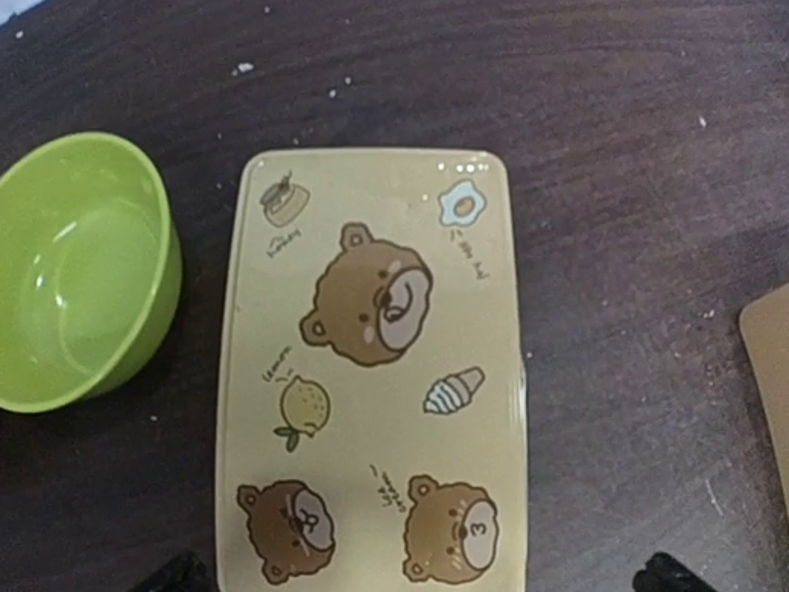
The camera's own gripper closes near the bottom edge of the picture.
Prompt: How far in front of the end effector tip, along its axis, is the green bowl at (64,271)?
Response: The fingertips would draw level with the green bowl at (64,271) after a forward move of 12.5 cm.

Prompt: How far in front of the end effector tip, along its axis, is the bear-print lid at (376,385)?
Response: The fingertips would draw level with the bear-print lid at (376,385) after a forward move of 9.9 cm.

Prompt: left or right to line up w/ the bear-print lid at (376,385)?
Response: The bear-print lid at (376,385) is positioned to the gripper's left.

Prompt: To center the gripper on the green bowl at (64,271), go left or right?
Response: To bring the tool in line with the green bowl at (64,271), nudge it left.

